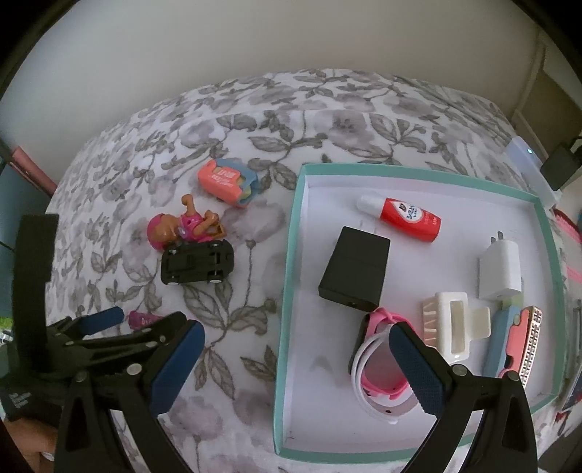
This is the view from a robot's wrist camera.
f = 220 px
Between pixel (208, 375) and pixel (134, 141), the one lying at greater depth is pixel (134, 141).
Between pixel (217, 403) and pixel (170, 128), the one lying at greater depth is pixel (170, 128).
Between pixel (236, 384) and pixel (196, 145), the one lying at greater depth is pixel (196, 145).
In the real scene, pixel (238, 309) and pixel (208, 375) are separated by 6.6cm, point to point.
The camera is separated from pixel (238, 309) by 18.0cm.
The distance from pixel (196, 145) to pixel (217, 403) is 31.4cm.
